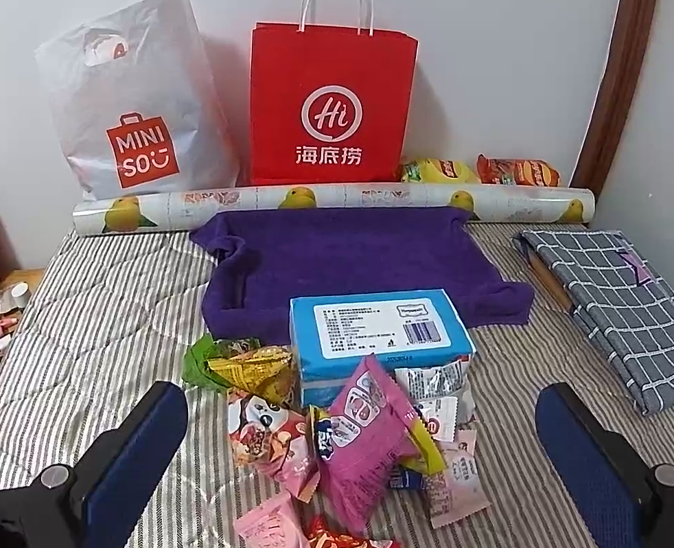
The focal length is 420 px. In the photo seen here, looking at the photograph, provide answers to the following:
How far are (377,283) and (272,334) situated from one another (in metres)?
0.155

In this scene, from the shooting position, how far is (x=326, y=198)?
22.64 inches

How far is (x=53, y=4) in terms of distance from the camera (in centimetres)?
44.8

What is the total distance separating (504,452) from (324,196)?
1.303 ft

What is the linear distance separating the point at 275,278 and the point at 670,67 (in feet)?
2.590

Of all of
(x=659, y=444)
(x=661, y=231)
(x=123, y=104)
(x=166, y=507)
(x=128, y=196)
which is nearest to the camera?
(x=166, y=507)

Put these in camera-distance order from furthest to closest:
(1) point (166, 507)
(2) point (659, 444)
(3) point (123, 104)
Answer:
(3) point (123, 104)
(2) point (659, 444)
(1) point (166, 507)

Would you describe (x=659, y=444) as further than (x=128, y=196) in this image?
No

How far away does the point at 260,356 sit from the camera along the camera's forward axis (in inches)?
12.54

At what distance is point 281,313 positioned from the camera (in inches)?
15.98

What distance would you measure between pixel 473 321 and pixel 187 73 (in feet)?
1.500

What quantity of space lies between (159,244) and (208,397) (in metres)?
0.265

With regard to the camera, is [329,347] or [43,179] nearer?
[329,347]

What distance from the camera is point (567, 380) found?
402mm

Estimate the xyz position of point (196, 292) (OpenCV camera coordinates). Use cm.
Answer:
(-16.3, 2.2, 47.1)

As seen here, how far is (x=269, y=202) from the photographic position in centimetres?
56.0

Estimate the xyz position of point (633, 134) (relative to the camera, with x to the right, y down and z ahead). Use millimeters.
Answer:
(594, -281, 661)

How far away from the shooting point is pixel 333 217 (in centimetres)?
57.9

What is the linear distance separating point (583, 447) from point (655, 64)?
2.815 feet

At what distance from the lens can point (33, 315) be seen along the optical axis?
40.8cm

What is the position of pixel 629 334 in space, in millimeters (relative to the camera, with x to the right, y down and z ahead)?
(355, 76, 421)

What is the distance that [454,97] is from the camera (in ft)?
2.229
